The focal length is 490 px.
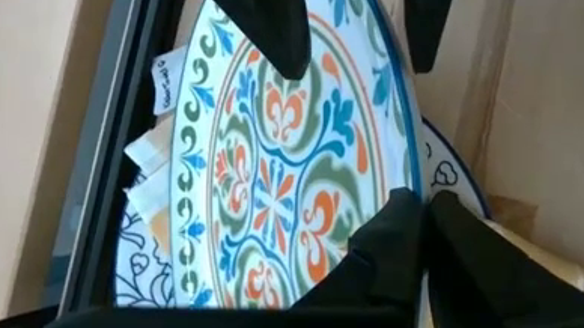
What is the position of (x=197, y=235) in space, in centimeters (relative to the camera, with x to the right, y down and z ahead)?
(-4.7, 3.6, 26.1)

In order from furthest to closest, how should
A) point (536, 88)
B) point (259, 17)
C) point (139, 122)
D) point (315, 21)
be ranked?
point (139, 122) → point (536, 88) → point (315, 21) → point (259, 17)

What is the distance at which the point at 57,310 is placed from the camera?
0.355 meters

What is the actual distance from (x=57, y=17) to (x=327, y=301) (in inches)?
15.04

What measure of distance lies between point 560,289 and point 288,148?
13.4 centimetres

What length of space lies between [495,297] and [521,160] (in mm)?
169

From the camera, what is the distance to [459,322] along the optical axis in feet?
0.234

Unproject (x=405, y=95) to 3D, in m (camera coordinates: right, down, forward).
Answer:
(0.027, -0.016, 0.114)

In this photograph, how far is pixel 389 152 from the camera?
131 mm

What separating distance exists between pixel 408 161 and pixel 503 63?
134mm

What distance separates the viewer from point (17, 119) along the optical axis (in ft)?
1.288

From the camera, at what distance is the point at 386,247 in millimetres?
76

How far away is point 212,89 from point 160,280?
119 mm

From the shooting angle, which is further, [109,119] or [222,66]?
[109,119]

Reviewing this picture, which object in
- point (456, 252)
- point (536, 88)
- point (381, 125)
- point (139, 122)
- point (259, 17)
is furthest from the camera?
point (139, 122)

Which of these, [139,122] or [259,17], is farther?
[139,122]

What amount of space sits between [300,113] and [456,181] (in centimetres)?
7.7

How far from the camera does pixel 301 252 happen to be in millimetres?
180

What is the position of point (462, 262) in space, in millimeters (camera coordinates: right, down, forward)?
(25, 15, 70)

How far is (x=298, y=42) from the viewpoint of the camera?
11.3 cm

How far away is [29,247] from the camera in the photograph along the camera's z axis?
15.08 inches

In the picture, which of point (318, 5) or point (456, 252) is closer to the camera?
point (456, 252)

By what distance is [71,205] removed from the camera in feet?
1.236
